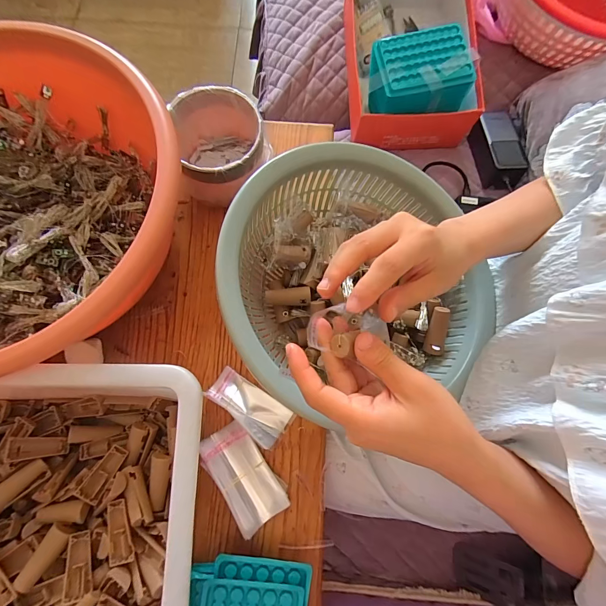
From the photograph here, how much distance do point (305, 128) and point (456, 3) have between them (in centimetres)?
42.7

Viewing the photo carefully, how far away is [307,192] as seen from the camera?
0.380 m

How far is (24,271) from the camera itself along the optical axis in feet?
1.162

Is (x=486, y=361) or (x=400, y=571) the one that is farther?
(x=400, y=571)

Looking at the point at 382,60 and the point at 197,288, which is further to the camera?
the point at 382,60

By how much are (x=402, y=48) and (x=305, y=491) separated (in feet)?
1.953

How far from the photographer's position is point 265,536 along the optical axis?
35.9cm

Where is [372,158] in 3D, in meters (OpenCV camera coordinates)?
(0.075, -0.155, 0.361)

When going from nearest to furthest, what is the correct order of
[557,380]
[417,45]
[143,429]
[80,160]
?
1. [557,380]
2. [143,429]
3. [80,160]
4. [417,45]

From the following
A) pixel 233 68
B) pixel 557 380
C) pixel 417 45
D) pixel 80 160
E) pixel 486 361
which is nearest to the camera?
pixel 557 380

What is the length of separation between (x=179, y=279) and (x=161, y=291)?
0.026 meters

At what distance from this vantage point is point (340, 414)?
0.202 m

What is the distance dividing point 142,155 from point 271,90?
35.1cm

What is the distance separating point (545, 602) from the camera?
417mm

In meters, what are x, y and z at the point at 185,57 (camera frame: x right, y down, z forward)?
(-0.396, -0.826, 1.127)

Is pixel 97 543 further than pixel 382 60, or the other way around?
pixel 382 60

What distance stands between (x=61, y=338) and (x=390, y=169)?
13.90 inches

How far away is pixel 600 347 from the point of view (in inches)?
8.65

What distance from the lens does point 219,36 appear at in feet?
3.903

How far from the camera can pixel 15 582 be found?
0.914ft

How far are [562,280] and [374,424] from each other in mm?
184

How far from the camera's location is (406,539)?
442 mm

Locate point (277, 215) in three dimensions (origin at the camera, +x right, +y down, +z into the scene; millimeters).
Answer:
(-28, -97, 369)
